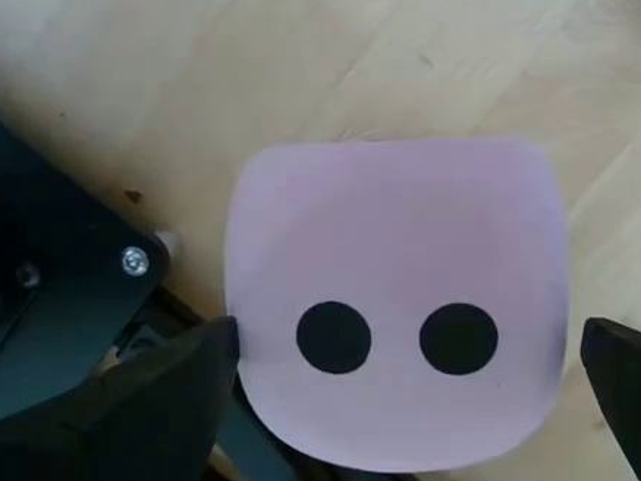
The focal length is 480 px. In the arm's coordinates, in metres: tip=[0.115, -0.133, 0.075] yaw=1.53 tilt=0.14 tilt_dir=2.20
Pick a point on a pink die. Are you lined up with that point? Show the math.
Pink die: at (398, 298)
Where the gripper would land: (403, 336)
Error right in the picture ≈ -0.001 m
Error up in the picture ≈ 0.009 m
Picture right, in the arm's axes = (cos(yaw), sin(yaw)) = (cos(1.53), sin(1.53)) = (0.041, 0.999)
Picture up, in the arm's axes = (-sin(yaw), cos(yaw)) = (-0.999, 0.041)
Move = error right × picture right + error up × picture up = -0.001 × (0.041, 0.999) + 0.009 × (-0.999, 0.041) = (-0.009, -0.001) m
Target = tip + move = (0.115, -0.133) + (-0.009, -0.001) = (0.106, -0.134) m
Length of the move = √((-0.009)² + (-0.001)²) = 0.009 m
Lined up (within 0.02 m)? 0.009 < 0.02, so yes
